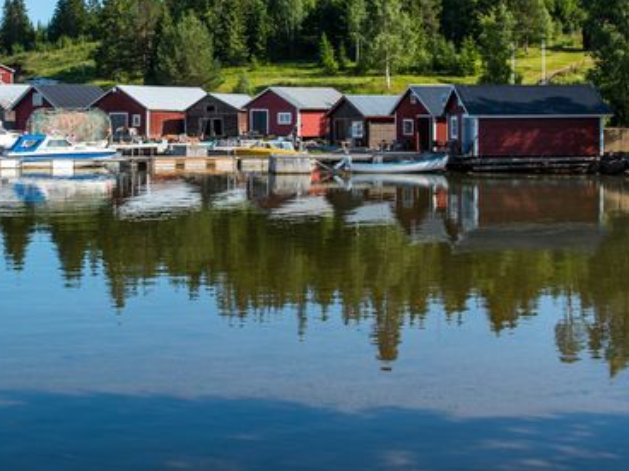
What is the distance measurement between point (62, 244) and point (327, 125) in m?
49.0

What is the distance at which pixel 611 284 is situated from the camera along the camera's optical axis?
2511cm

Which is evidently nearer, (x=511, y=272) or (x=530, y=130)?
(x=511, y=272)

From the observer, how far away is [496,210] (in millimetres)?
41778

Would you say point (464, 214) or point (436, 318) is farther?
point (464, 214)

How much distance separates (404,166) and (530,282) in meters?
33.3

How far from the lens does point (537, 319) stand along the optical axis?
2086 cm

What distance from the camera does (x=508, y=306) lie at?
875 inches

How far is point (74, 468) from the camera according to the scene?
39.3 ft

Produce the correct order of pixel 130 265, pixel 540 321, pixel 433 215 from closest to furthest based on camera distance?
1. pixel 540 321
2. pixel 130 265
3. pixel 433 215

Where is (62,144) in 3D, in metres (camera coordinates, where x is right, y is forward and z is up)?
(-14.66, 62.05, 5.26)

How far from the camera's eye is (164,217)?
1468 inches

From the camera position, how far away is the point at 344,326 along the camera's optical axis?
779 inches

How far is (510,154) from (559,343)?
1678 inches

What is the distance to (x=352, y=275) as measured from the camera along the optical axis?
2557 cm

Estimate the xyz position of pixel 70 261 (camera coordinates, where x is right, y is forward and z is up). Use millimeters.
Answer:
(-6060, 26782, -682)

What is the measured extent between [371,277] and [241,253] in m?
4.75

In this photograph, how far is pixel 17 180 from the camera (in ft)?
181

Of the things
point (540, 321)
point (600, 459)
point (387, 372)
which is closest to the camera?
point (600, 459)

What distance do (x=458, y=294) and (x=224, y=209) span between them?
1835 cm

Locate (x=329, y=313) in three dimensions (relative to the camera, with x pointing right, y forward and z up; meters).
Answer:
(0.22, 20.99, -1.43)

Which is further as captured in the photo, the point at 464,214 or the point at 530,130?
the point at 530,130

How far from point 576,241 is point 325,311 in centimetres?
1370
